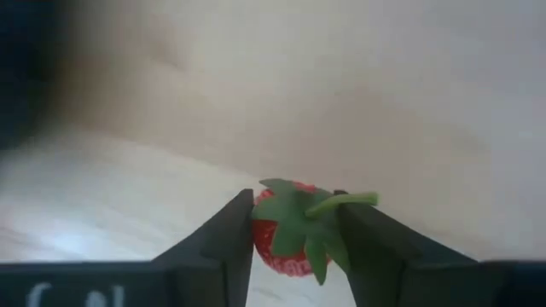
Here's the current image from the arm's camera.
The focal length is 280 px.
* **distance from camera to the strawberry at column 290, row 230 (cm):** 9.2
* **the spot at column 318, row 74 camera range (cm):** 13.6
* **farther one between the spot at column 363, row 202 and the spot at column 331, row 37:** spot at column 331, row 37
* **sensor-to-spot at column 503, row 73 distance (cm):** 11.5
